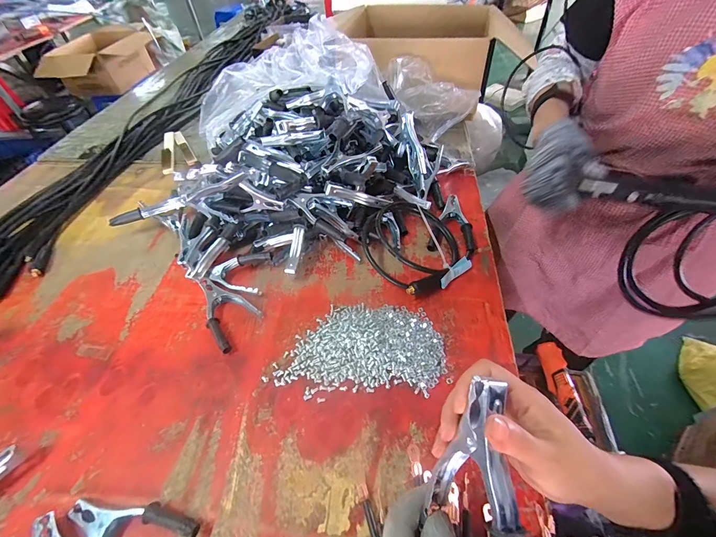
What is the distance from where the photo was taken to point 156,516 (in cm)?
34.9

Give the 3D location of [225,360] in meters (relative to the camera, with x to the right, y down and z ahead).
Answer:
(-0.202, 0.141, 0.488)

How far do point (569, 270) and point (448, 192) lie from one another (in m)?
0.298

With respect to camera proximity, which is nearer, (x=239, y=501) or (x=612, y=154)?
(x=239, y=501)

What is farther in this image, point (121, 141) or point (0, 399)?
point (121, 141)

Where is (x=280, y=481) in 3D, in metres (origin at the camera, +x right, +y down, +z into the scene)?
(-0.094, 0.256, 0.385)

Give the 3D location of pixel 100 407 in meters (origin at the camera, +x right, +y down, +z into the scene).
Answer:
(-0.366, 0.199, 0.456)

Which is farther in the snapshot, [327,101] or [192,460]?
[327,101]

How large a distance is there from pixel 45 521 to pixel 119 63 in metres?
2.581

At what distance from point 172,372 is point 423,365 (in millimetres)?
373

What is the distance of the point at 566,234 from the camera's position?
1.920 ft

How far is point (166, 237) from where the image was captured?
0.670 meters

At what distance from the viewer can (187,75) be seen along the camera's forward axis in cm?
127.3

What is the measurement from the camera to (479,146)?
1.832 m

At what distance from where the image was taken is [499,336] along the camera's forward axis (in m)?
0.488

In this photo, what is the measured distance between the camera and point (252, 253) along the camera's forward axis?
23.18 inches

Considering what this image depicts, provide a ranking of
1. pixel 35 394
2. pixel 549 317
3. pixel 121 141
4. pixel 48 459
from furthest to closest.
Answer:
pixel 121 141
pixel 549 317
pixel 35 394
pixel 48 459

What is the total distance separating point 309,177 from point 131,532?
21.42 inches

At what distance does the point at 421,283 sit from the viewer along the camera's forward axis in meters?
0.555

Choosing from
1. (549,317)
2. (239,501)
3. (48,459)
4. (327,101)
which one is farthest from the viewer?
(549,317)

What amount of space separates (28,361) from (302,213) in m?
0.498

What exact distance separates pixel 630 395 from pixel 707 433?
0.286m

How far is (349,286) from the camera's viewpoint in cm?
56.5
